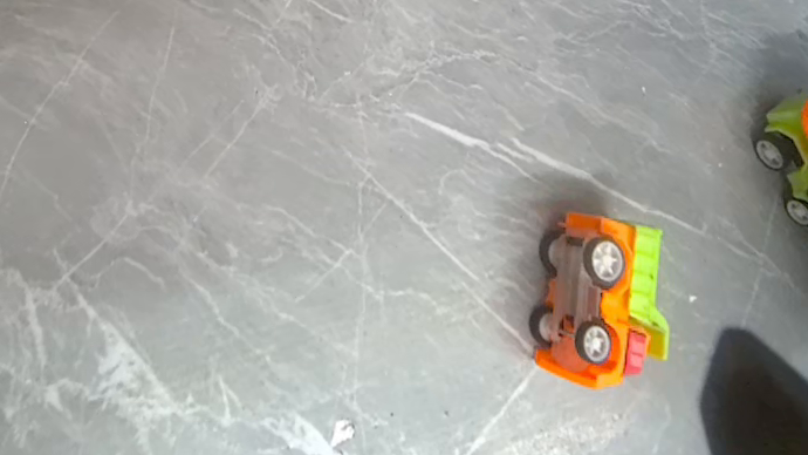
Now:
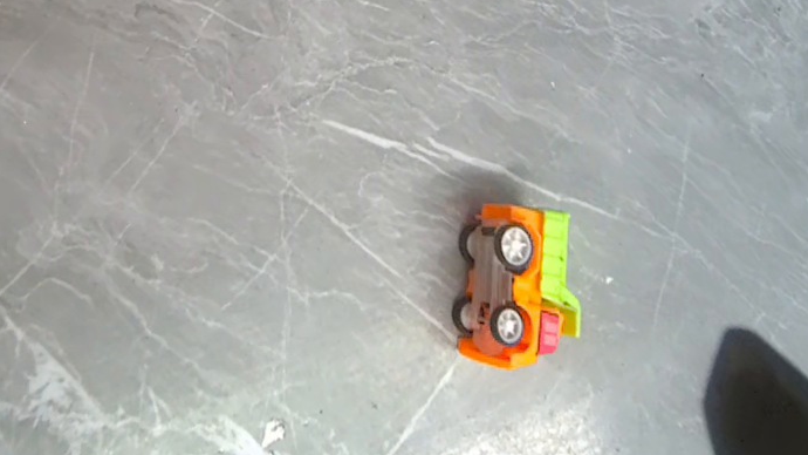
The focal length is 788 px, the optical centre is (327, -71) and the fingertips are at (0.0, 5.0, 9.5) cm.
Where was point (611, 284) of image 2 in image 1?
[695, 303]
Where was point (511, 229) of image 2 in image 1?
[602, 242]
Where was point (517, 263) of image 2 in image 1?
[607, 278]
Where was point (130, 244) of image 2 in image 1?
[205, 228]
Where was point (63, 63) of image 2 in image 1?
[144, 36]
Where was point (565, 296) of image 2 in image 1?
[653, 315]
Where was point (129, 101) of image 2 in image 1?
[208, 80]
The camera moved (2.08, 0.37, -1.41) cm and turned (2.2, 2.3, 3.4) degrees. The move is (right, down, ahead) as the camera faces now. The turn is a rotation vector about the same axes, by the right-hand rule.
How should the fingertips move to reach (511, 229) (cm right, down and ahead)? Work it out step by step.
Same point in image 1: (602, 242)
Lens distortion: small
With the camera's turn undone = (602, 242) rotated by (-2.2, -2.3, -3.4) degrees = (590, 257)
Parallax in x = 590 - 511 = 79 px
Pixels from centre = 590 - 327 = 263 px
Depth = (focal length · move right - pixels from centre · move ahead) / parallax = (788 · 2.08 - 263 · (-1.41)) / 79 = (1639.04 - (-370.83)) / 79 = 2009.87 / 79 = 25.4 cm
Right of the camera ≈ 5.9 cm
Down from the camera ≈ 9.0 cm
Offset = (right, down, depth) - fingertips = (5.9, 9.0, 25.4) - (0.0, 5.0, 9.5) = (5.9, 4.0, 15.9) cm
Between the fingers? no
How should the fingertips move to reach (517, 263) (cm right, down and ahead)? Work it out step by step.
Same point in image 1: (607, 278)
Lens distortion: small
With the camera's turn undone = (607, 278) rotated by (-2.2, -2.3, -3.4) degrees = (597, 293)
Parallax in x = 597 - 517 = 80 px
Pixels from centre = 597 - 327 = 270 px
Depth = (focal length · move right - pixels from centre · move ahead) / parallax = (788 · 2.08 - 270 · (-1.41)) / 80 = (1639.04 - (-380.7)) / 80 = 2019.74 / 80 = 25.2 cm
Right of the camera ≈ 6.1 cm
Down from the camera ≈ 10.0 cm
Offset = (right, down, depth) - fingertips = (6.1, 10.0, 25.2) - (0.0, 5.0, 9.5) = (6.1, 5.0, 15.7) cm
Between the fingers? no
